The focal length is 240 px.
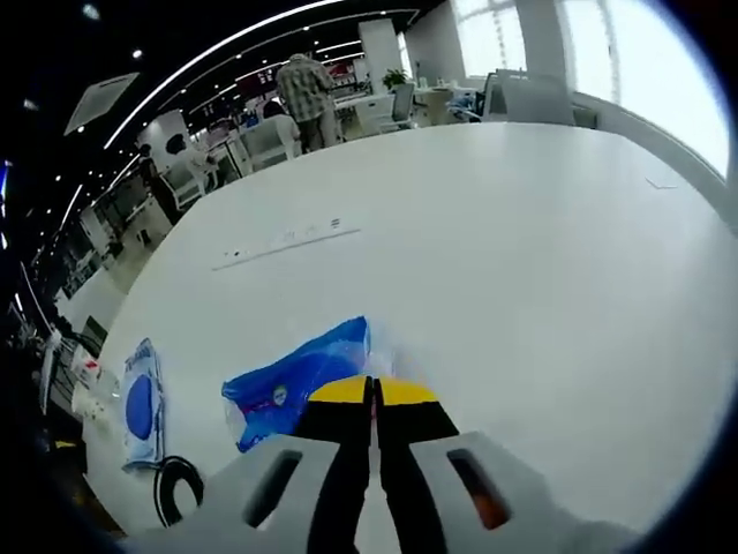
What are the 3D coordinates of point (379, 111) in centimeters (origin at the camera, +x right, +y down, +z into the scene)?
(7.5, -174.3, 223.4)

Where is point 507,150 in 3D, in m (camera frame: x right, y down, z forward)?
(0.379, -0.344, 0.551)

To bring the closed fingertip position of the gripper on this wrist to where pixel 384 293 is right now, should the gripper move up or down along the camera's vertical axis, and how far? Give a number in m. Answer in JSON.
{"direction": "up", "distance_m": 0.031}

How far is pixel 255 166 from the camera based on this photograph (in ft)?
6.878

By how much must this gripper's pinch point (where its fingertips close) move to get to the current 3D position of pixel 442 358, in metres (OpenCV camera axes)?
(0.054, 0.026, 0.088)

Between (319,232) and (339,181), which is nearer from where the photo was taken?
(319,232)

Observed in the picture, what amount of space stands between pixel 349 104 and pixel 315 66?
66.6cm

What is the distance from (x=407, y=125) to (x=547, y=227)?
80.53 inches

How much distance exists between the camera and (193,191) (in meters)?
2.129

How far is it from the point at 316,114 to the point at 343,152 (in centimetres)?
167.4

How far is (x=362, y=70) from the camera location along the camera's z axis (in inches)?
162.58

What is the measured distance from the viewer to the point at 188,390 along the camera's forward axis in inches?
9.11

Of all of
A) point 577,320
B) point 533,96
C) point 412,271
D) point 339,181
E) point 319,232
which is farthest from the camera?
point 533,96

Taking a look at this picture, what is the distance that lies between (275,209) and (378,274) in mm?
367

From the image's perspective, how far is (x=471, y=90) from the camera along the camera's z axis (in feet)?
6.577

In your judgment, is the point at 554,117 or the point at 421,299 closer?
the point at 421,299

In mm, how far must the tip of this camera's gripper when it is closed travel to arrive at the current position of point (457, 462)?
76

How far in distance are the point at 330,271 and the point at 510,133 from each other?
826mm

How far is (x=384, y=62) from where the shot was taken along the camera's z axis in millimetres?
3692

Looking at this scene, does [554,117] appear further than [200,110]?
No

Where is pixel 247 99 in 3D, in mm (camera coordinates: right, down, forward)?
(-1493, -2054, 2081)

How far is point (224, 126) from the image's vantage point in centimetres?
242.3

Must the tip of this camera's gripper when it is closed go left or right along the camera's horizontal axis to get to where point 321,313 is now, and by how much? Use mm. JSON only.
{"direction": "left", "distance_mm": 74}

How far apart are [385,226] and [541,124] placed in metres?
1.081

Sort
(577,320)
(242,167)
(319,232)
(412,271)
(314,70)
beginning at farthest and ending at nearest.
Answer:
(242,167)
(314,70)
(319,232)
(412,271)
(577,320)

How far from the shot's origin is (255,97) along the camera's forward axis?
2.099m

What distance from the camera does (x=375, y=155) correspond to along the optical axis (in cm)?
67.2
